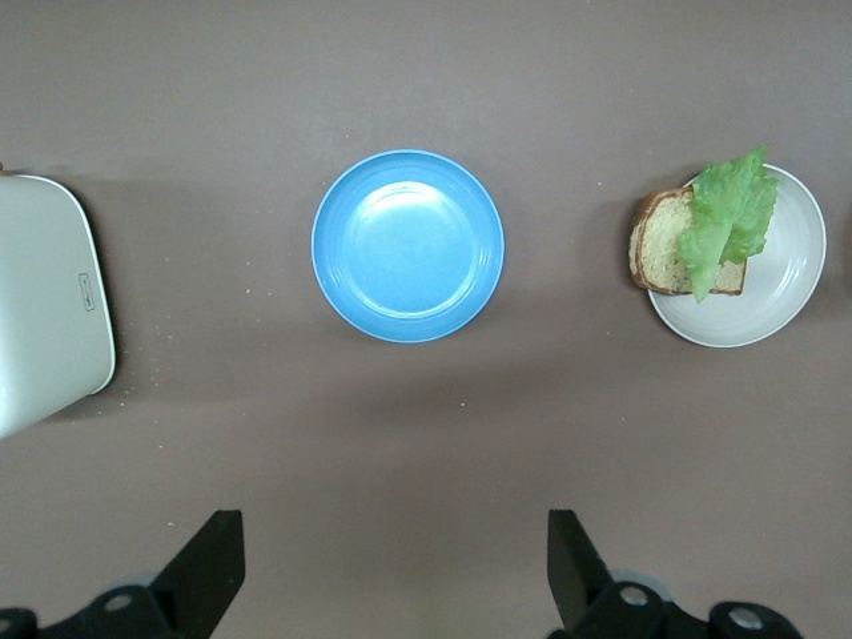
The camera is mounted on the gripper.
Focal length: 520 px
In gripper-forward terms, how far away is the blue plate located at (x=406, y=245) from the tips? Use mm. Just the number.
397
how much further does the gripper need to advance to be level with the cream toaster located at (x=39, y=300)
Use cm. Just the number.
28.8
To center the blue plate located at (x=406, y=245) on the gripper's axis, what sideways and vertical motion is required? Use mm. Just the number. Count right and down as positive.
(-16, -113)
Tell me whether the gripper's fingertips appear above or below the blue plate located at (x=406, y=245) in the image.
Below
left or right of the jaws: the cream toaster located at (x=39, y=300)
left
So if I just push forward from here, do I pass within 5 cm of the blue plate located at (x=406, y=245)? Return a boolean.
False
